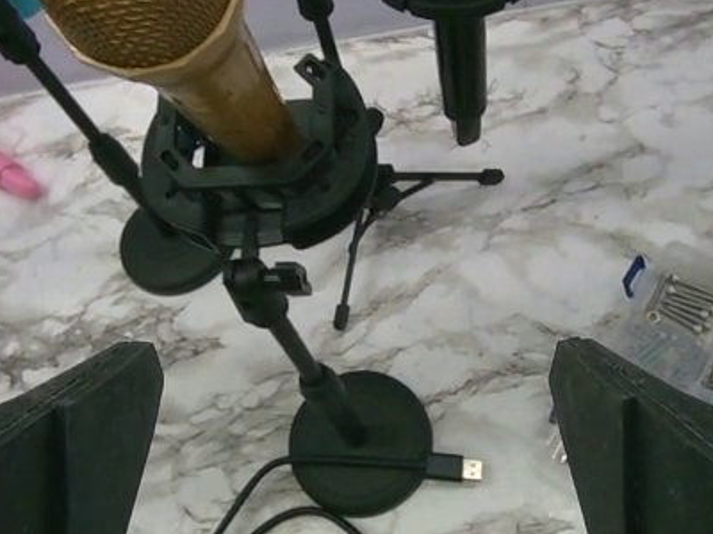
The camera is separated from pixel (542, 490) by 49.6 cm.
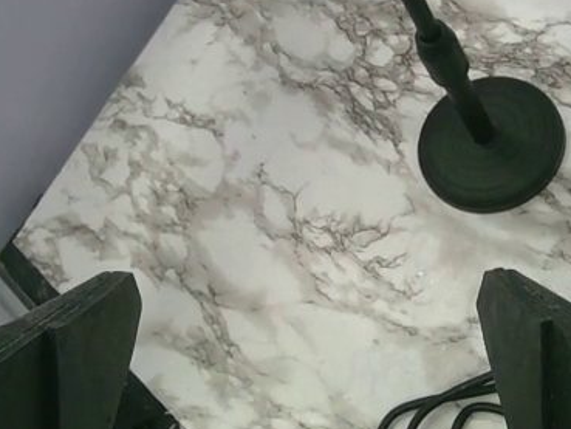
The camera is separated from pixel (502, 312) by 12.7 cm.
